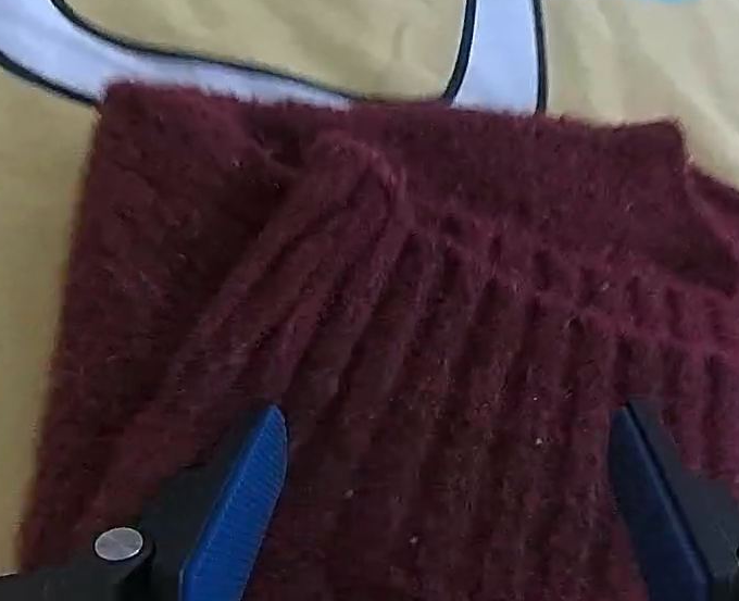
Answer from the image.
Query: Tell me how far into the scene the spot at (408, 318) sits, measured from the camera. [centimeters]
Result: 14
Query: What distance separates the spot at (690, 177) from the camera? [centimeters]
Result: 21
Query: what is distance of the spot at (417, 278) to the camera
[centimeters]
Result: 15
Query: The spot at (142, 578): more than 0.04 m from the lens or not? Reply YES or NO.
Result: YES
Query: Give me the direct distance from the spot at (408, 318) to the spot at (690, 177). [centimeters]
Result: 13
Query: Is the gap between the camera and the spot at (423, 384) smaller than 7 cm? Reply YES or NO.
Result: NO
